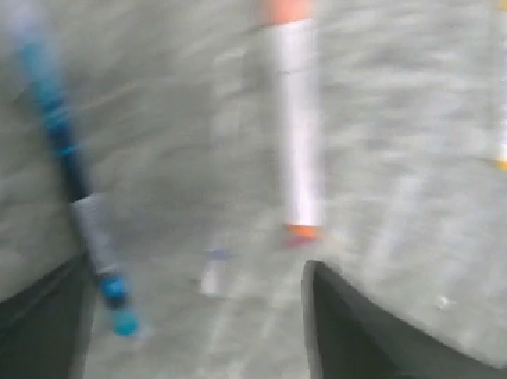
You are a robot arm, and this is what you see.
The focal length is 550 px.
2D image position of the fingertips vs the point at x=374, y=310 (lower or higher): Higher.
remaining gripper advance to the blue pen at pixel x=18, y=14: 7.0 cm.
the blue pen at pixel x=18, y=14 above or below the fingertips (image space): Above.
